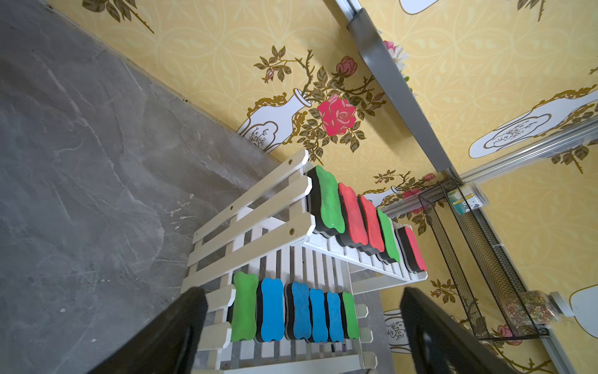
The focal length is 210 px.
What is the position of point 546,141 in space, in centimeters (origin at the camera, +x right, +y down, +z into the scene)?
(79.0, -11.8, 66.5)

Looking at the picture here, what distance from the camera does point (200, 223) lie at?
16.44 inches

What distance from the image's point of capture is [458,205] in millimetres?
697

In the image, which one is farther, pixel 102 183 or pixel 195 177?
pixel 195 177

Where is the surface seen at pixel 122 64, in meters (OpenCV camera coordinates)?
(-0.378, -0.233, 0.440)

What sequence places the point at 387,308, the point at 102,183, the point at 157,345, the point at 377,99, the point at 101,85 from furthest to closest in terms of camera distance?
the point at 387,308 → the point at 377,99 → the point at 101,85 → the point at 102,183 → the point at 157,345

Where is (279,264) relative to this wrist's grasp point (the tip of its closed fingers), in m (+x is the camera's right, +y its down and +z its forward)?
(-0.036, 0.082, 0.261)

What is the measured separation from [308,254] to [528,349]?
661mm

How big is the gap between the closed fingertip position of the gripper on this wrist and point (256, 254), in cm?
14.2

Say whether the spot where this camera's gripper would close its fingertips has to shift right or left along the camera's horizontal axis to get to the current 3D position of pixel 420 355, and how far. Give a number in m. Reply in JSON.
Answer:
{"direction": "right", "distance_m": 0.047}

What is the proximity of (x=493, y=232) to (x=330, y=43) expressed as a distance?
73.5cm

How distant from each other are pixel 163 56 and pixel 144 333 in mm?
570

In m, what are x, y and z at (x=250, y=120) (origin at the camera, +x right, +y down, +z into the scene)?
(-0.143, -0.164, 0.603)

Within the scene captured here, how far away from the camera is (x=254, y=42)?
0.453 meters

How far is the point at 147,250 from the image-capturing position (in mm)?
337

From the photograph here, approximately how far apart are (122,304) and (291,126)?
1.669ft

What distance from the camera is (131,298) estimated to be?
0.300m

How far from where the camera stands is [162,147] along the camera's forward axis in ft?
1.399

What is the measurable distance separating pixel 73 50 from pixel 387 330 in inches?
45.18

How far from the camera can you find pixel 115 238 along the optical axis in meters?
0.314

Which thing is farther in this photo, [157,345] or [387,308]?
[387,308]

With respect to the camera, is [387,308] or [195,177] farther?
[387,308]

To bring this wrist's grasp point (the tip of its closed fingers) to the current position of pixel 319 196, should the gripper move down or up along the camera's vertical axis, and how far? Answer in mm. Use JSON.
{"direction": "up", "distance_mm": 36}

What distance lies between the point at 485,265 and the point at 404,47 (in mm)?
601

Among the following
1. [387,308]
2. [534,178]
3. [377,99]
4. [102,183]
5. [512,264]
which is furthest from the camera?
[387,308]

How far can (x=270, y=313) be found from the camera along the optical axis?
0.279m

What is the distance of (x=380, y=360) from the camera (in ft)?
2.093
